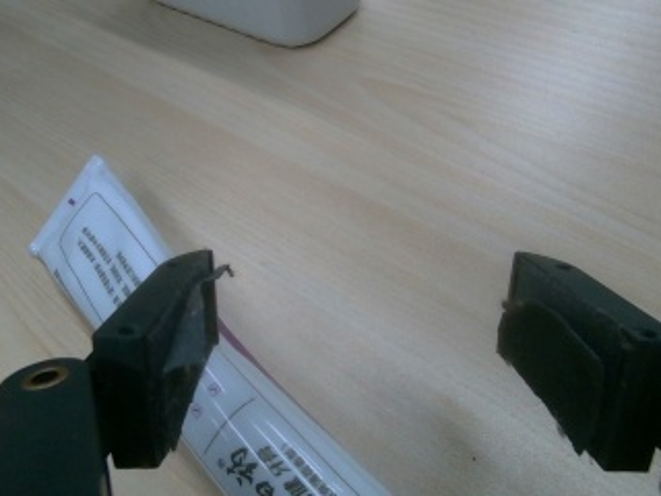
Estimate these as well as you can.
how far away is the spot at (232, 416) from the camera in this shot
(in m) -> 0.11
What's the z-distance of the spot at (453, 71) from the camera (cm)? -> 23
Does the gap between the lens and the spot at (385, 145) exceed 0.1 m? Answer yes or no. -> yes
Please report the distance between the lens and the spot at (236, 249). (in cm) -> 18
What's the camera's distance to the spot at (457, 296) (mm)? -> 161
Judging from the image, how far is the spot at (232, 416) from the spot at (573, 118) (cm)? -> 19
